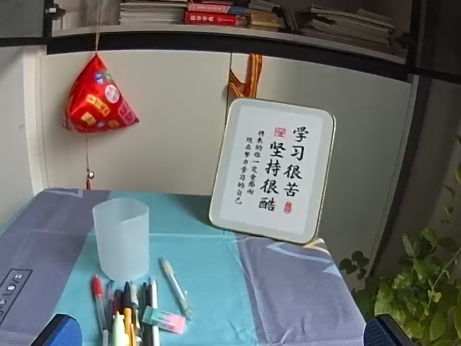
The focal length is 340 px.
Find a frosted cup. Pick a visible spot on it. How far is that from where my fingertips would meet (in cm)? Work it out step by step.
Where the fingertips would meet: at (226, 310), depth ≈ 12.9 cm
Frosted cup: at (128, 248), depth ≈ 42.8 cm
Forward = object depth - fingertip depth = 42.8 - 12.9 = 29.9 cm
Right of the fingertips ≈ -12.7 cm
Down from the fingertips ≈ 0.3 cm
Total distance = √(forward² + right² + down²) = √(29.9² + (-12.7)² + 0.3²) = 32.5 cm
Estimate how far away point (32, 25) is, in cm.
66.9
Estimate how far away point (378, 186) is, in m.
0.959
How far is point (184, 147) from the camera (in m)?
0.888
